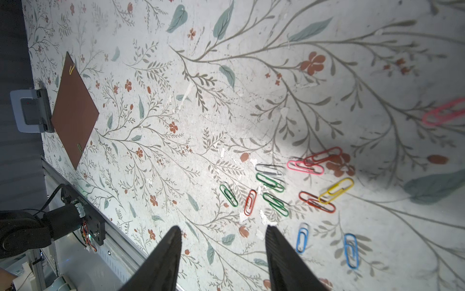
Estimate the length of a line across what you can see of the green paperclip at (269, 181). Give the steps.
True size ≈ 2.9 cm
Opposite edges: (256, 174), (283, 190)
Apparent size = √((283 - 256)² + (190 - 174)²) = 31 px
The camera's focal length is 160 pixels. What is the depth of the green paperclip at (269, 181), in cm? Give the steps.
Distance from the camera = focal length · true size / apparent size = 160 · 2.9 / 31 = 15.0 cm
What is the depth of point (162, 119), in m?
0.218
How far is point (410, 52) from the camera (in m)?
0.098
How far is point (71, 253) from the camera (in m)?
0.533
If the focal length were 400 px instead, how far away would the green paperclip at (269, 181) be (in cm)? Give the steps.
Distance from the camera = focal length · true size / apparent size = 400 · 2.9 / 31 = 37.4 cm
